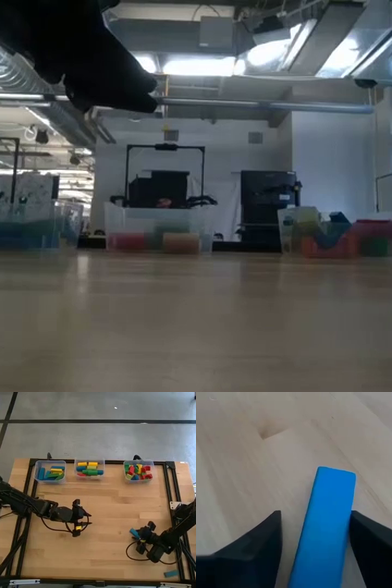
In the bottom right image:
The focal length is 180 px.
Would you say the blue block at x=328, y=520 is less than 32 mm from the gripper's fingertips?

yep

